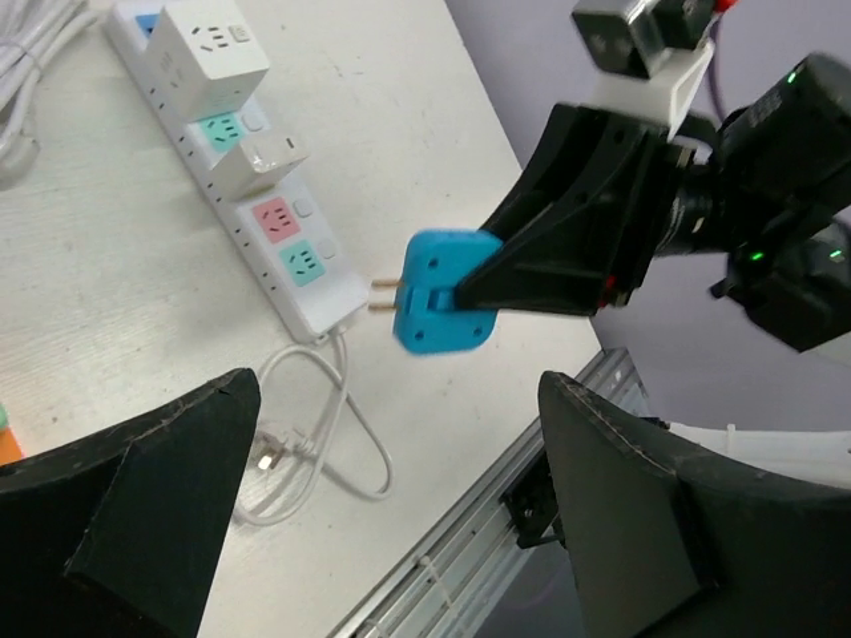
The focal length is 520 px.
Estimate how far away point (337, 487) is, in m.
0.450
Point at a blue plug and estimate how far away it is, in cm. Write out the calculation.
Pixel: (442, 258)
Edges: (443, 353), (450, 231)
Size in pixels = sqrt((450 - 443)**2 + (353 - 231)**2) = 122 px
Actual size ~ 6.5 cm
Depth = focal length * actual size / size in pixels = 520 * 6.5 / 122 = 27.7 cm
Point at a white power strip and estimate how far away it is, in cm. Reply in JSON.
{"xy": [279, 229], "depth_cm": 44.0}
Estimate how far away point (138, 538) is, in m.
0.088
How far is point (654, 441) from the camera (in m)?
0.091
